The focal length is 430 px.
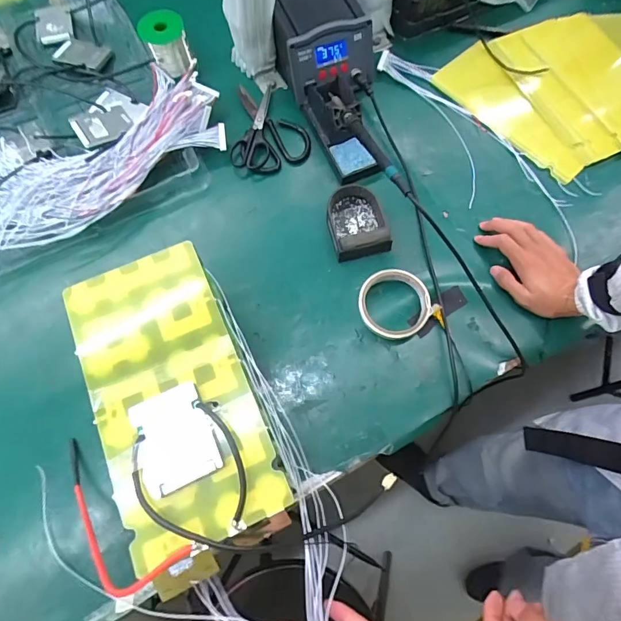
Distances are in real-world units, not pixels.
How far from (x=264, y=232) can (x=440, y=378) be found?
12.44 inches

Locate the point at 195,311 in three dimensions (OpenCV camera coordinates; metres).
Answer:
(-0.114, 0.000, 0.428)

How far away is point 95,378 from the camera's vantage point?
411mm

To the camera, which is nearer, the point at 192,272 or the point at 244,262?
the point at 192,272

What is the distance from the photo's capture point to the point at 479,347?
558 mm

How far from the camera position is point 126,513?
1.219ft

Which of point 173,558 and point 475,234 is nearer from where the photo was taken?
point 173,558

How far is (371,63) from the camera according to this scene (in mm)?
658

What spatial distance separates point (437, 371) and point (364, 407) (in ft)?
0.337

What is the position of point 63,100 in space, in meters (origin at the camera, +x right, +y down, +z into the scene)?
(-0.377, -0.321, 0.647)

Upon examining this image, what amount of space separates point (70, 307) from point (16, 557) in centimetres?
28.8

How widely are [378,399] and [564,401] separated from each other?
3.229 ft

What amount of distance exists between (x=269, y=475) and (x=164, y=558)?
4.07 inches

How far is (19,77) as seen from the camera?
67.1 cm

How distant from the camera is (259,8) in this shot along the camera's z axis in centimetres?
59.7

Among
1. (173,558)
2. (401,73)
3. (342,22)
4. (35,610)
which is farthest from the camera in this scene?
(401,73)

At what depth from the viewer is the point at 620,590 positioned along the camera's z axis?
436mm

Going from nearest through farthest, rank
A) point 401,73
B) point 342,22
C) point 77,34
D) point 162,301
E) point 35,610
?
point 162,301
point 35,610
point 342,22
point 401,73
point 77,34

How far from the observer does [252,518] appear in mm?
371

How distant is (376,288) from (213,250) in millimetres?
236

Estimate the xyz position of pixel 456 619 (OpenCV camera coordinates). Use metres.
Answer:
(0.354, 0.744, 1.072)

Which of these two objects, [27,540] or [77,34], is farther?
[77,34]

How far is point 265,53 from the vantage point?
0.658 m
